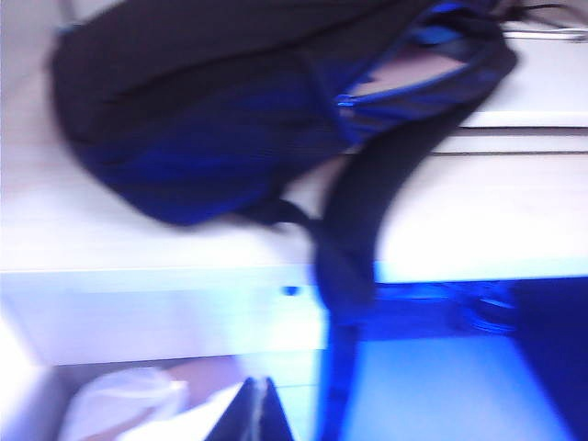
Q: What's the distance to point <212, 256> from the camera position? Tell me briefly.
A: That's 32 centimeters.
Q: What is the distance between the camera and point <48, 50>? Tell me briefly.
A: Depth: 65 centimeters.
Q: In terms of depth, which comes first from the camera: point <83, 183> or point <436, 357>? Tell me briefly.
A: That would be point <83, 183>.
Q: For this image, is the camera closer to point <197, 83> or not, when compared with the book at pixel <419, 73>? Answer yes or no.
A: yes
